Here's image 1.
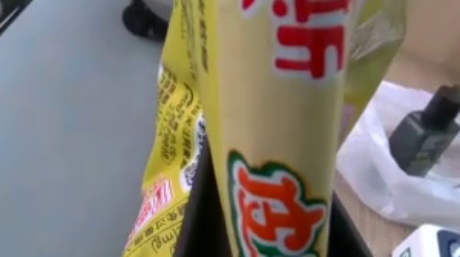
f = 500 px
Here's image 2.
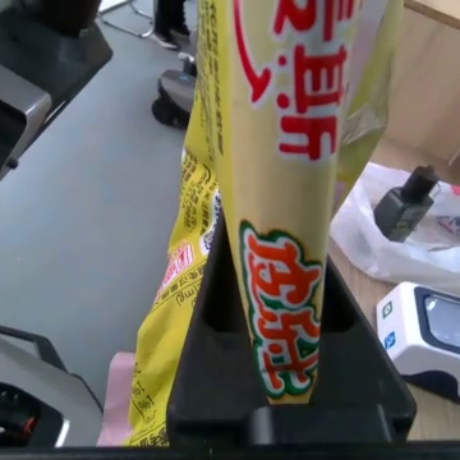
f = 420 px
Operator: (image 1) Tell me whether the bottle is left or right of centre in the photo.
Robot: Right.
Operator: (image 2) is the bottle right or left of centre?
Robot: Right.
